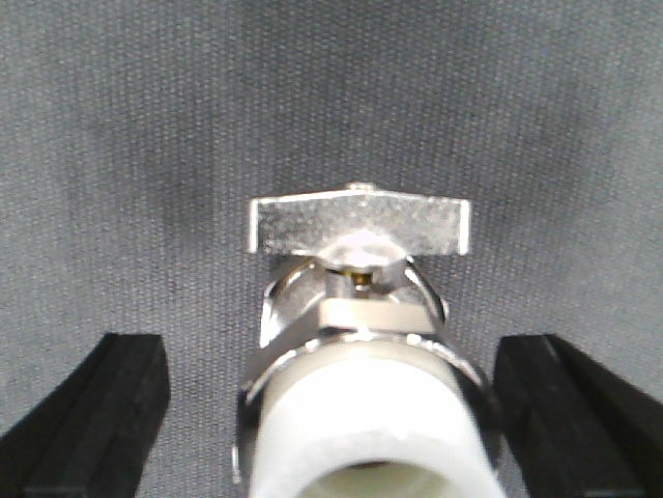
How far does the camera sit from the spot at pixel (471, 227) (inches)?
Roughly 6.5 inches.
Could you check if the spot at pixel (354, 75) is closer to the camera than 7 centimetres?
No.
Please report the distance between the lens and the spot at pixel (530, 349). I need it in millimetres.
Roughly 101 millimetres.
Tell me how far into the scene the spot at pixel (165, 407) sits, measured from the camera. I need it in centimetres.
Roughly 11.0 centimetres.
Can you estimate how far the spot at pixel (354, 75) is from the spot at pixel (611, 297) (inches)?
Roughly 4.6 inches.
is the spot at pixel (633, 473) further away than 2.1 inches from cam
Yes.
